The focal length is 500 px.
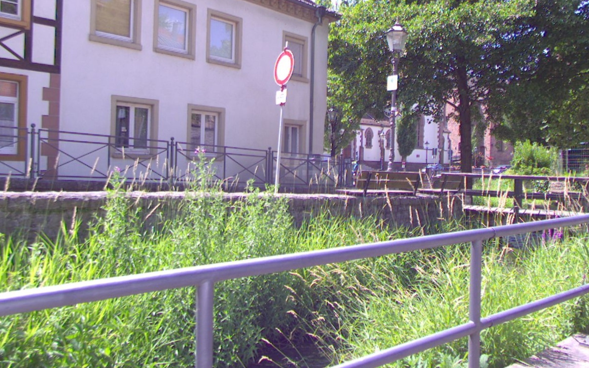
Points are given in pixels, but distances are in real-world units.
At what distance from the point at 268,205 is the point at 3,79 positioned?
8.34 metres

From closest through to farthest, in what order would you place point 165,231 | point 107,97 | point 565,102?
1. point 165,231
2. point 107,97
3. point 565,102

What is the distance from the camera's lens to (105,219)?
5495 mm

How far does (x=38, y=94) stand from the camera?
1156 centimetres

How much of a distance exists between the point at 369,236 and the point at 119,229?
3.96 metres

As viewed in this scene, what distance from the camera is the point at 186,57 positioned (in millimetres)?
14369

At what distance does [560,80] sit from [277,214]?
18.0 m

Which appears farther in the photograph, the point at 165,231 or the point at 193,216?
the point at 165,231

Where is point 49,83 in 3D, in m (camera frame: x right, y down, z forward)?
(-5.83, -2.30, 11.70)

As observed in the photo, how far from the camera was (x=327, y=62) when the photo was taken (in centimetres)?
2073

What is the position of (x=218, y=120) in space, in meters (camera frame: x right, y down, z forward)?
(-2.37, -1.89, 15.52)

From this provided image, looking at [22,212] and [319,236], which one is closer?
[22,212]

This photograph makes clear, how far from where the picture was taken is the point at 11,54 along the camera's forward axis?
438 inches

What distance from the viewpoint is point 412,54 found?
19.1m

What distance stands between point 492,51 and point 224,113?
1072 centimetres

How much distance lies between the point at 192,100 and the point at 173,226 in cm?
930

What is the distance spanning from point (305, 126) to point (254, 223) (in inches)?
487

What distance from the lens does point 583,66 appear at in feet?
69.7

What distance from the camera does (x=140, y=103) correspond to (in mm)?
13503

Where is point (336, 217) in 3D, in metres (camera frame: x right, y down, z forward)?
(0.69, 0.53, 8.44)

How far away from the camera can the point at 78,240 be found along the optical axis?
18.2 ft

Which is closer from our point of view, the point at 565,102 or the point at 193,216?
the point at 193,216

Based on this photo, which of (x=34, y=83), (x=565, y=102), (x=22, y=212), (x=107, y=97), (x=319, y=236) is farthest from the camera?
(x=565, y=102)
